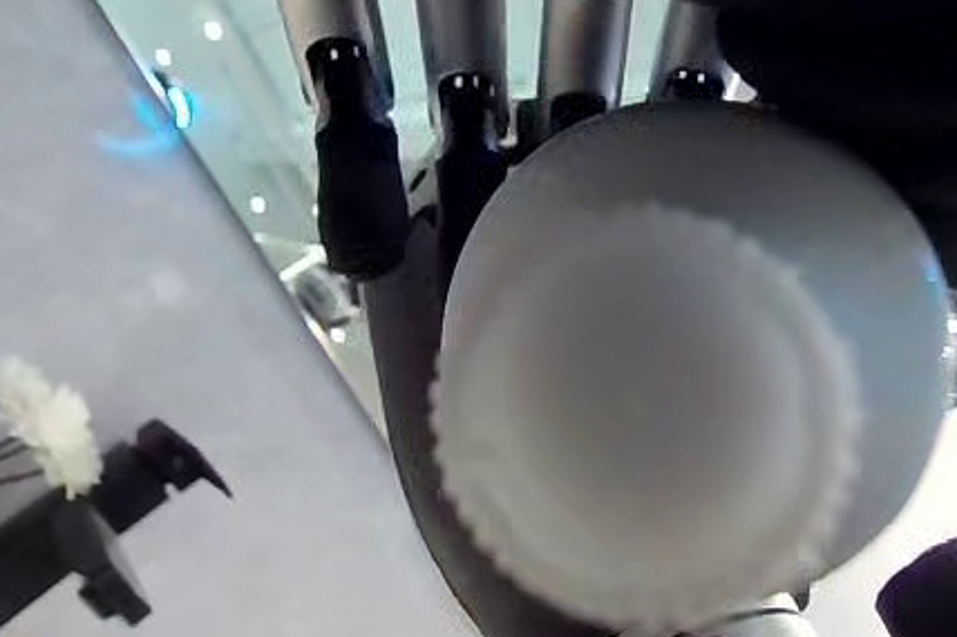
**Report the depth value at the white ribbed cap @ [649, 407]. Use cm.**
about 9.6 cm

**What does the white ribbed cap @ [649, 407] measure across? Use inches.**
about 2.5 in

